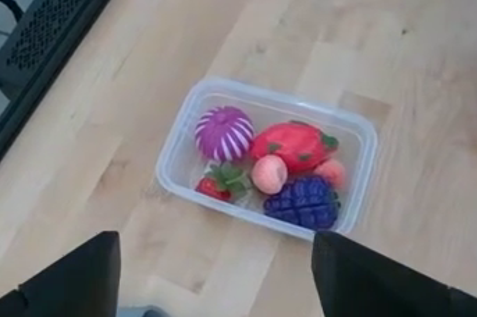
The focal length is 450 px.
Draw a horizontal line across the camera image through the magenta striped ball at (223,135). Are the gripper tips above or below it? Below.
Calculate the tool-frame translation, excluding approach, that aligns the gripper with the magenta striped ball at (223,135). Right by 2.9 cm; down by 5.0 cm.
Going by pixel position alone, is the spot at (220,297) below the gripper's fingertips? Yes.
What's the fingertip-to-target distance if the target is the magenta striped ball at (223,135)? Approximately 31.0 cm.
